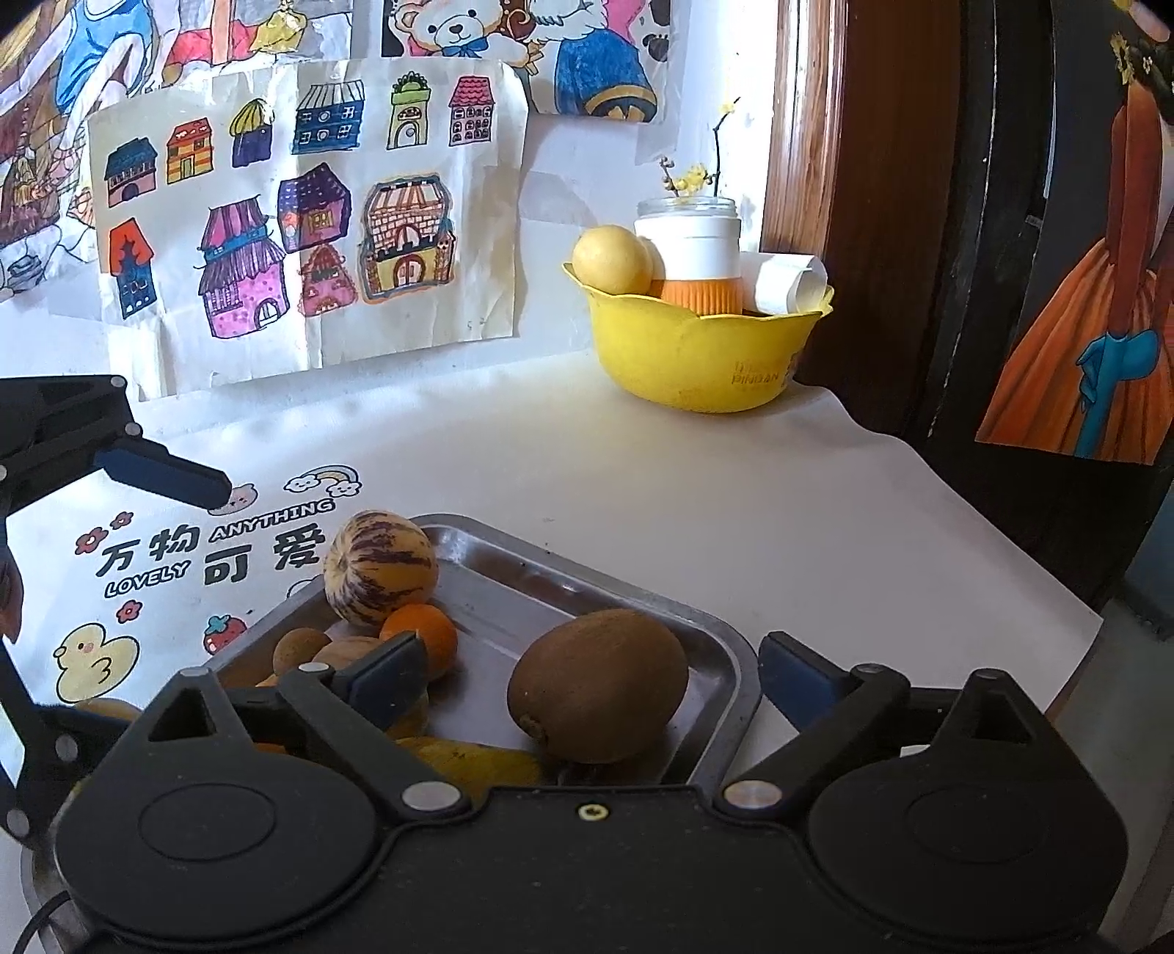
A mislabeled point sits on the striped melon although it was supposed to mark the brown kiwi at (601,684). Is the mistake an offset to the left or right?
Left

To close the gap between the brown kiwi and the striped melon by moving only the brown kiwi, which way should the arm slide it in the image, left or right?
Left

